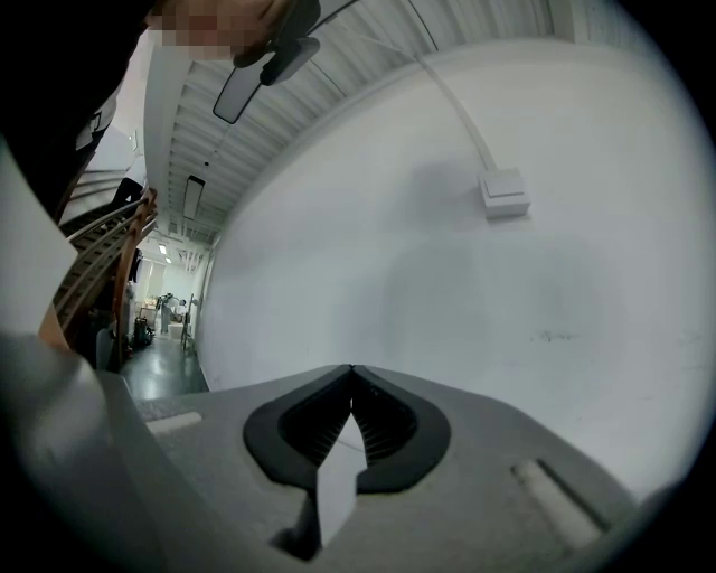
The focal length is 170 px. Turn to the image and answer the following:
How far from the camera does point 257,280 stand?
2.672 ft

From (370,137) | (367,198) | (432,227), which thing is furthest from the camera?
(370,137)

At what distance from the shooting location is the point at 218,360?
1.141 metres

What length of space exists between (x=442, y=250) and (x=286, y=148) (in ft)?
5.242

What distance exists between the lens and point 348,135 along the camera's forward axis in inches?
24.33

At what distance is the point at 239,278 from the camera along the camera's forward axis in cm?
103.5

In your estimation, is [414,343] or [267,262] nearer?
[414,343]

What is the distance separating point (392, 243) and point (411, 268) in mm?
80

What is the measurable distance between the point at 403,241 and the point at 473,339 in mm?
248

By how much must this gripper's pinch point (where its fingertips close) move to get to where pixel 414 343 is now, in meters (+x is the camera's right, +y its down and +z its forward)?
(0.121, 0.062, 0.206)

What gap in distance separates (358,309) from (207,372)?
2.242 m

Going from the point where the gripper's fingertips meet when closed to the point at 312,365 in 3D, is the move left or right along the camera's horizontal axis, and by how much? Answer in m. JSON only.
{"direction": "left", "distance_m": 0.121}

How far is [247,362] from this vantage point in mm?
746

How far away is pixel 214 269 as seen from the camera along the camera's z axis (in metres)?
1.949

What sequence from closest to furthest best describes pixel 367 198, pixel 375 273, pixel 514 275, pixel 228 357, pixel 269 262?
pixel 514 275 < pixel 375 273 < pixel 367 198 < pixel 269 262 < pixel 228 357

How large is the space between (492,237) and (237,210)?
2.399m

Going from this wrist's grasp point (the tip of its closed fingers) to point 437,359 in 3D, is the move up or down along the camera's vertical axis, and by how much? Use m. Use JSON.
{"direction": "down", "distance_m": 0.086}

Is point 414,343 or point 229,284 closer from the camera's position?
point 414,343

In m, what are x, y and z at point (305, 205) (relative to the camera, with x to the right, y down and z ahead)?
(-0.215, -0.339, 0.671)

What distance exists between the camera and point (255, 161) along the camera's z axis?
1403 mm

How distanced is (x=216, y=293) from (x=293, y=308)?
1.608 m

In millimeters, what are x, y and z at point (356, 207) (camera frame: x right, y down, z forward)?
(0, -231, 482)

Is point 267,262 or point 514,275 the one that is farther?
point 267,262

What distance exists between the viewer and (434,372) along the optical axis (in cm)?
27.7

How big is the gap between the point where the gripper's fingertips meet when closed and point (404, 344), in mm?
250

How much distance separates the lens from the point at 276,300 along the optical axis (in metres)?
0.650

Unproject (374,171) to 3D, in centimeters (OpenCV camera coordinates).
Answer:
(5.6, -35.1, 47.0)
